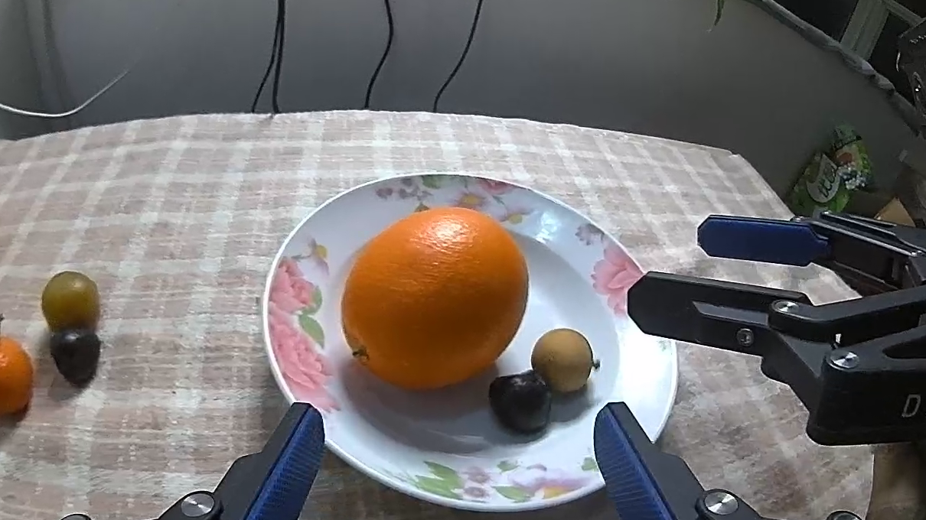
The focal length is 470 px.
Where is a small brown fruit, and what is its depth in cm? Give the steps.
Position in the image: (562, 360)
Edge pixels: (543, 335), (586, 385)
Size in the image = √((586 − 543)² + (385 − 335)²) = 66 px
Physical size ≈ 2.8 cm
Distance from the camera = focal length × physical size ÷ size in the image = 470 × 2.8 ÷ 66 = 19.9 cm
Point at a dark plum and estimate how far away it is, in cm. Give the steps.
Position in the image: (520, 402)
Edge pixels: (492, 410), (551, 397)
Size in the image = √((551 − 492)² + (410 − 397)²) = 60 px
Physical size ≈ 2.3 cm
Distance from the camera = focal length × physical size ÷ size in the image = 470 × 2.3 ÷ 60 = 18.0 cm
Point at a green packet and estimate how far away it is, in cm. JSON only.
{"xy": [836, 169], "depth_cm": 62.4}
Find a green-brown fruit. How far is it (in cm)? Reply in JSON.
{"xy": [71, 300], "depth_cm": 16.1}
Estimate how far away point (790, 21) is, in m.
0.467
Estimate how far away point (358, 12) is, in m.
0.406
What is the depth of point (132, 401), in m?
0.160
